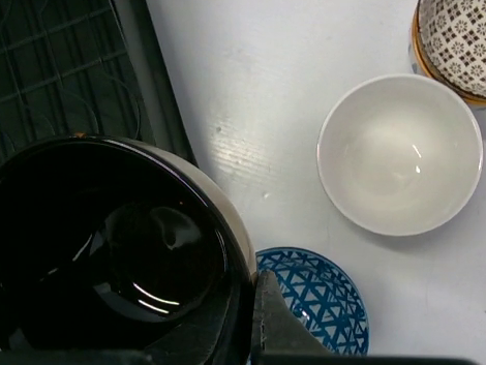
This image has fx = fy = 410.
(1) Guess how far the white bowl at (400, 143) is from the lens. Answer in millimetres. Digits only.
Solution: 334
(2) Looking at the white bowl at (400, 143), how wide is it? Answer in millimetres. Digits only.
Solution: 115
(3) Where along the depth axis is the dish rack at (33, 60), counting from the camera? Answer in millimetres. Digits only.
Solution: 350
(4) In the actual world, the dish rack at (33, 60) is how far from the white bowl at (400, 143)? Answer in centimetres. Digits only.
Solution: 32.3
